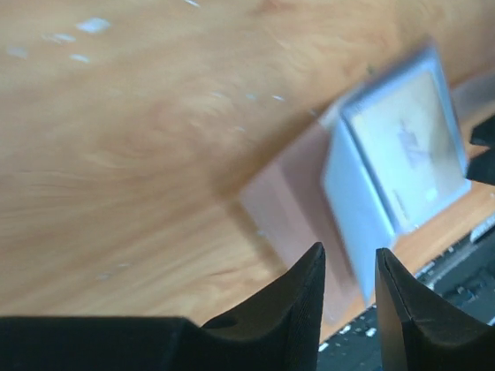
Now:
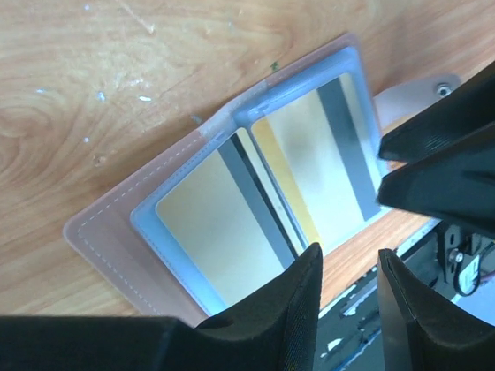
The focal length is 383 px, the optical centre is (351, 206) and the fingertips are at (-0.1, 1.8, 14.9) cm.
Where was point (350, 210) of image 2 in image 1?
[429, 192]
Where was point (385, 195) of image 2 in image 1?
[472, 173]
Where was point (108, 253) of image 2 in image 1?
[267, 214]
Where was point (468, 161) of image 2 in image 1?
out of view
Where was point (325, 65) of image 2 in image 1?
[410, 66]
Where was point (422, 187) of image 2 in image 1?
out of view
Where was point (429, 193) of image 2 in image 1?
out of view
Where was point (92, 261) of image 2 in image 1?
[256, 219]
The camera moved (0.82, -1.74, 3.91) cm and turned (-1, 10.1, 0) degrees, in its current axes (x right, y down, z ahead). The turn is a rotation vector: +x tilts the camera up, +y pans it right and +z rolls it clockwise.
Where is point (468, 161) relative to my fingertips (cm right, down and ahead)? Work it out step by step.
In image 1: out of view, so can't triangulate
Depth by eye ≈ 14.4 cm
Right of the camera = (x - centre x) × depth / focal length = (468 - 351) × 14.4 / 383 = 4.4 cm
Down from the camera = (y - centre y) × depth / focal length = (161 - 206) × 14.4 / 383 = -1.7 cm
From the fingertips = (right, down, depth) - fingertips = (4.4, -1.7, 14.4) - (-0.1, 1.8, 14.9) = (4.5, -3.5, -0.5) cm
Would closing now pinch that exact spot? no
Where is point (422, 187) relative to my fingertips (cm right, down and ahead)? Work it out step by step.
In image 1: out of view, so can't triangulate
Depth by eye ≈ 15.4 cm
Right of the camera = (x - centre x) × depth / focal length = (422 - 351) × 15.4 / 383 = 2.9 cm
Down from the camera = (y - centre y) × depth / focal length = (187 - 206) × 15.4 / 383 = -0.8 cm
From the fingertips = (right, down, depth) - fingertips = (2.9, -0.8, 15.4) - (-0.1, 1.8, 14.9) = (3.0, -2.6, 0.5) cm
Would closing now pinch that exact spot? no
